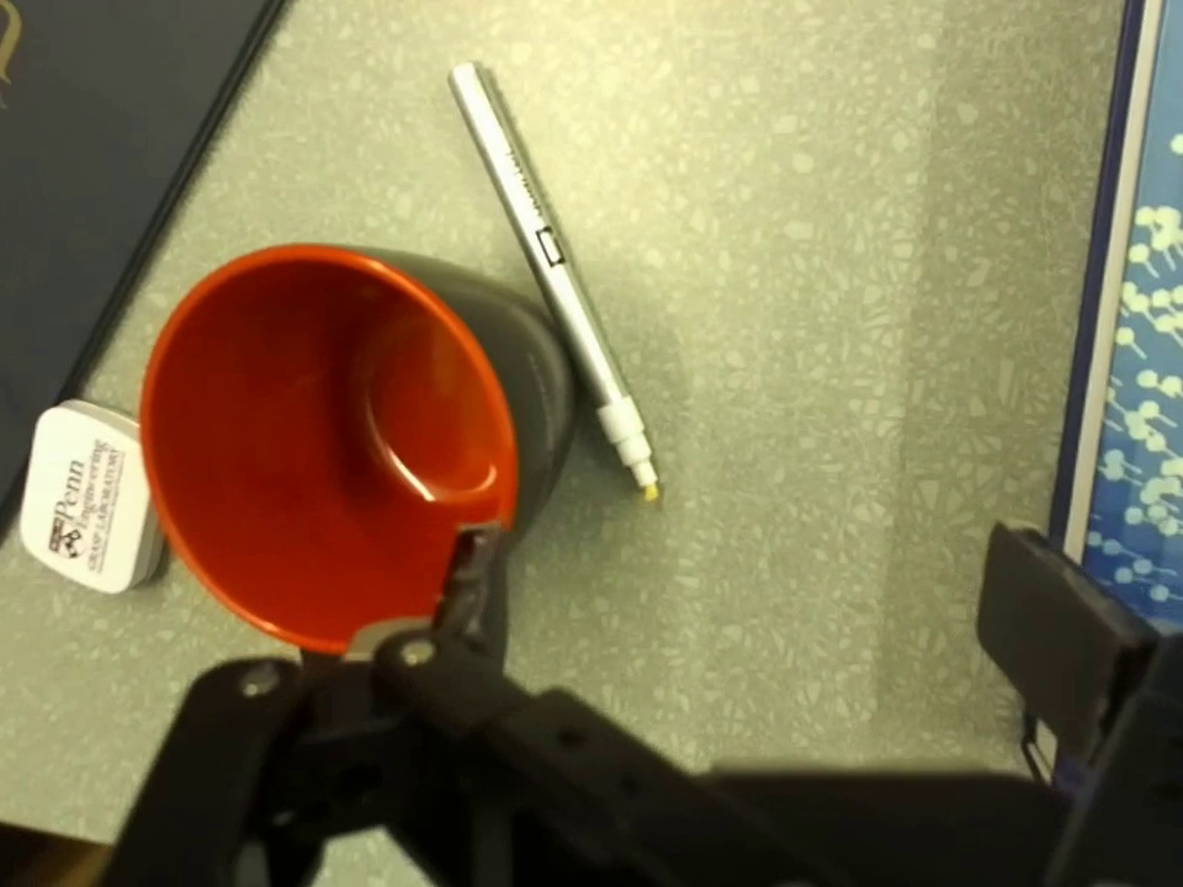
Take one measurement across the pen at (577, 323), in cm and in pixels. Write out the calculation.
Actual size ~ 13.0 cm
Edge pixels: (463, 64), (654, 498)
Size in pixels = sqrt((654 - 463)**2 + (498 - 64)**2) = 474 px
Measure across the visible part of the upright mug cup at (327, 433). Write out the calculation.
Actual size ~ 8.9 cm
Edge pixels: (152, 352), (524, 525)
Size in pixels = sqrt((524 - 152)**2 + (525 - 352)**2) = 410 px
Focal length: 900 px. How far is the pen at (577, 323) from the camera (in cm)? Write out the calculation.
Distance from the camera = focal length * actual size / size in pixels = 900 * 13.0 / 474 = 24.7 cm
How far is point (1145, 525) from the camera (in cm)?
19.5
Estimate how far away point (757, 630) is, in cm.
26.2
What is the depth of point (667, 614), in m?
0.268
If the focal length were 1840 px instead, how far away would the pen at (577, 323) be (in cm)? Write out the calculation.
Distance from the camera = focal length * actual size / size in pixels = 1840 * 13.0 / 474 = 50.5 cm
